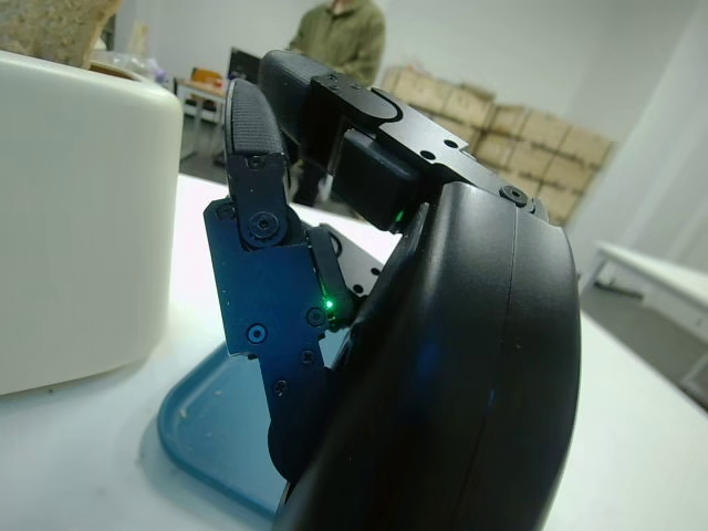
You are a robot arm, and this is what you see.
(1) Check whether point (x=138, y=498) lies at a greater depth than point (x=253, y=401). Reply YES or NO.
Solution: NO.
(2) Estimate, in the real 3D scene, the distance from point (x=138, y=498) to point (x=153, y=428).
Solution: 3.8 cm.
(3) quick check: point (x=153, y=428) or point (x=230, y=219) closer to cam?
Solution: Point (x=230, y=219).
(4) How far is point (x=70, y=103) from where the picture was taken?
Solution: 13.4 cm.
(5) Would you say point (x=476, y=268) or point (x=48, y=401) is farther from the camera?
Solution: Point (x=48, y=401).
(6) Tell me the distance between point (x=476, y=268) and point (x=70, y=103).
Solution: 16.8 cm.
